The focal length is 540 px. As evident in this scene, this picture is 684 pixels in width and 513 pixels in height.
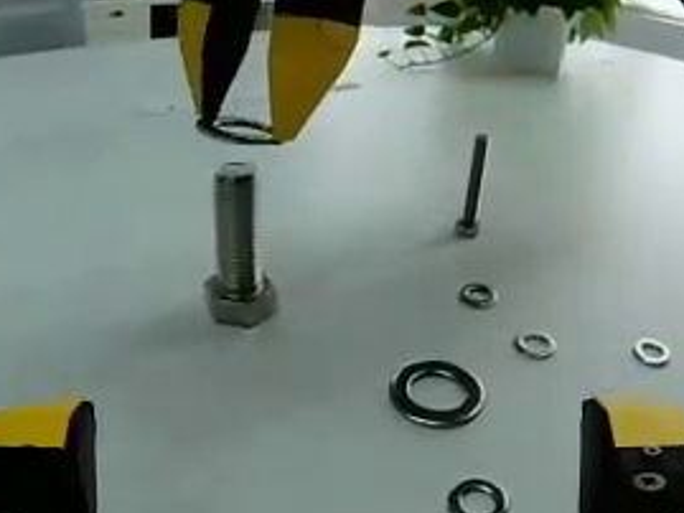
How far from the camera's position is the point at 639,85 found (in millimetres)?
915

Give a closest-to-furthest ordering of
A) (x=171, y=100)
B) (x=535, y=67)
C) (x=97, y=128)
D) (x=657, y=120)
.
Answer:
(x=97, y=128) < (x=171, y=100) < (x=657, y=120) < (x=535, y=67)

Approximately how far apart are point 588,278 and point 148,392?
0.232 meters

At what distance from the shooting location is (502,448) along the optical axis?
177 mm

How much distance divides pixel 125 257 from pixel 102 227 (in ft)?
0.137

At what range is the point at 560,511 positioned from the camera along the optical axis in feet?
0.496

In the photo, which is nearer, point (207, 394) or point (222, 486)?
point (222, 486)

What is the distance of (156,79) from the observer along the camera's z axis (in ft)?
2.188

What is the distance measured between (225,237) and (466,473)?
13.1cm

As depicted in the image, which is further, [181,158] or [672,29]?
[672,29]

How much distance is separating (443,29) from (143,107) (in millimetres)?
524

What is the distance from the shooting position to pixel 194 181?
369 mm

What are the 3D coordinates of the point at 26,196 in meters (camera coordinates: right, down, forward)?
(-0.217, -0.035, 0.324)

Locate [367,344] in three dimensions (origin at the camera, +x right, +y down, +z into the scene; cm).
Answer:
(1.1, 3.7, 22.7)

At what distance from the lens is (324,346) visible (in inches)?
8.81

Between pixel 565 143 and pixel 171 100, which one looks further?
pixel 171 100

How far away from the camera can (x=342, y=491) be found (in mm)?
160

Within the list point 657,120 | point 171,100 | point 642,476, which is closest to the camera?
point 642,476

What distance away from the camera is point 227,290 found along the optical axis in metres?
0.228

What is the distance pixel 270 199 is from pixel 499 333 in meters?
0.180

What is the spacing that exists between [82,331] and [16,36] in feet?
3.365

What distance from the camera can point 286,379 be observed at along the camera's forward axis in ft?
0.669

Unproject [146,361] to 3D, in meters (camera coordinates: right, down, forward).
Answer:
(-0.078, 0.044, 0.204)
